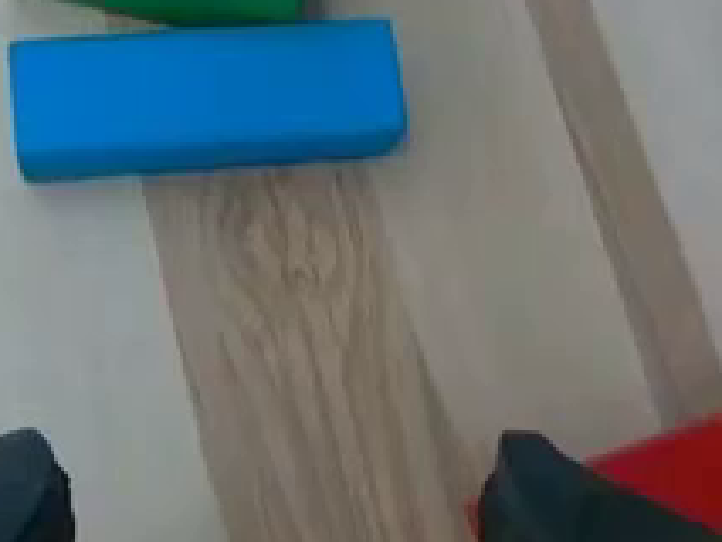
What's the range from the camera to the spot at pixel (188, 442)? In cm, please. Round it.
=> 21
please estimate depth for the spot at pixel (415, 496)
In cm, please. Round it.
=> 21
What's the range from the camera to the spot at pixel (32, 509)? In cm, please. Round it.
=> 8
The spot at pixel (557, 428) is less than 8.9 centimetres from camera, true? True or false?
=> False
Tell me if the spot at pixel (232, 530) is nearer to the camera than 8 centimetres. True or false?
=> False
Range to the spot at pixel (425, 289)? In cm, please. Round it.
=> 22
